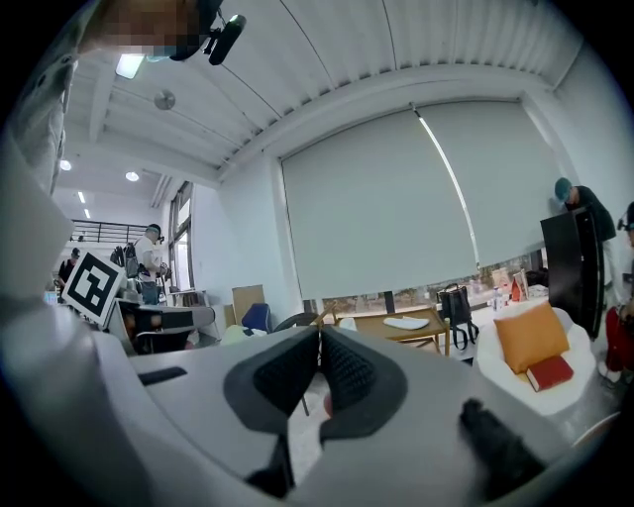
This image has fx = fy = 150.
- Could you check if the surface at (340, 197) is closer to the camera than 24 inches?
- no
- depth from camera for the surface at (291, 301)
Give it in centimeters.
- 152.6 centimeters
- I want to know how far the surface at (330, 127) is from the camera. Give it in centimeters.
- 150.8 centimeters
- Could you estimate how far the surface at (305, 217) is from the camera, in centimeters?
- 164.9 centimeters
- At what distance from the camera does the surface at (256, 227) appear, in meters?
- 1.716 meters
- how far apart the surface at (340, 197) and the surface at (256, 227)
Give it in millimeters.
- 1045 millimeters
